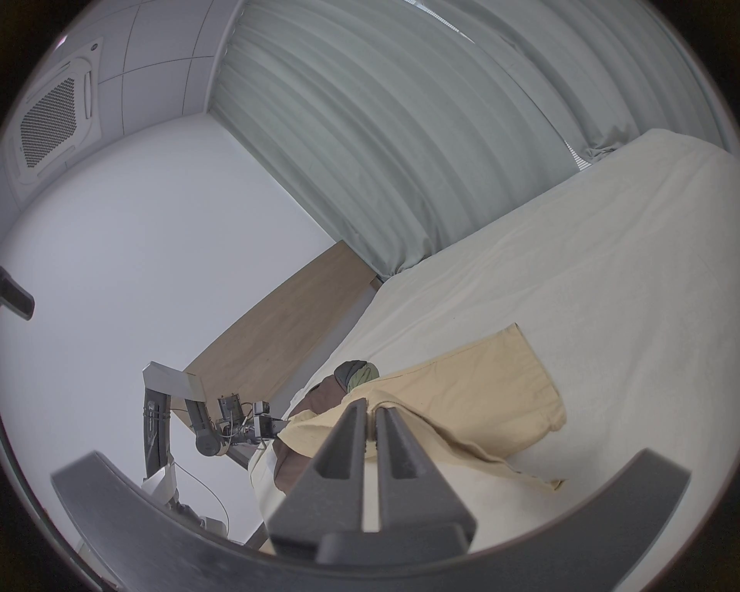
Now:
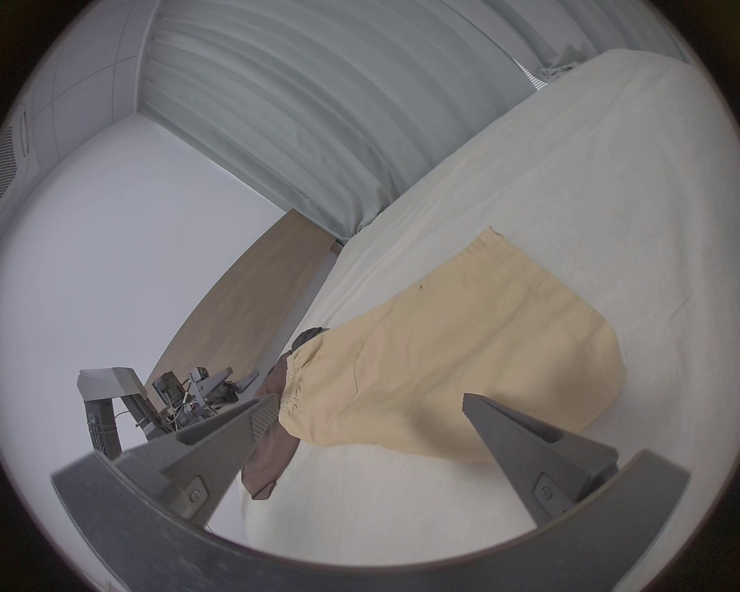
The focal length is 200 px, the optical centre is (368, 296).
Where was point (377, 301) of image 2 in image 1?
[421, 353]
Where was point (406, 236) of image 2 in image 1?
[449, 299]
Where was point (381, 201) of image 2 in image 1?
[425, 250]
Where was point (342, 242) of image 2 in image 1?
[382, 279]
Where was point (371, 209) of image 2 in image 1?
[415, 255]
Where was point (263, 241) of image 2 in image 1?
[313, 266]
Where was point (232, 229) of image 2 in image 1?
[286, 249]
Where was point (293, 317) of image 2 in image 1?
[330, 340]
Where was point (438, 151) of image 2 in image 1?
[484, 215]
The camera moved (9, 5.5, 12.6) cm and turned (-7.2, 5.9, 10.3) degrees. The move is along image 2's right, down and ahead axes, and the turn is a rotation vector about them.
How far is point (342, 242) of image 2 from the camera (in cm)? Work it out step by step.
Same point in image 1: (382, 279)
Lens distortion: small
With the camera's turn undone = (382, 279) rotated by (7.2, -5.9, -10.3) degrees = (356, 253)
Shift in x = 356 − 342 = 14 px
Pixels from centre = 356 − 368 = -12 px
Depth = (focal length × move right − pixels from centre × move ahead) ÷ shift = (200 × 9 − (-12) × 12.6) ÷ 14 = (1800 − (-151.2)) ÷ 14 = 1951.2 ÷ 14 = 139.4 cm
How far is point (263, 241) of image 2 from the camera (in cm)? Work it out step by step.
Same point in image 1: (313, 266)
Lens distortion: too large to triangulate
Depth ≈ 110.1 cm
